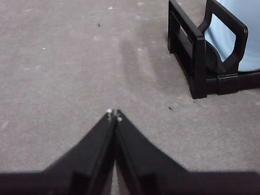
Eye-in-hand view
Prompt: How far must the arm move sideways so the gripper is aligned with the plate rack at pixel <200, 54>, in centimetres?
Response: Right 9.1 cm.

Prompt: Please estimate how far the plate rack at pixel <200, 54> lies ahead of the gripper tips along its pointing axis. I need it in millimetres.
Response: 160 mm.

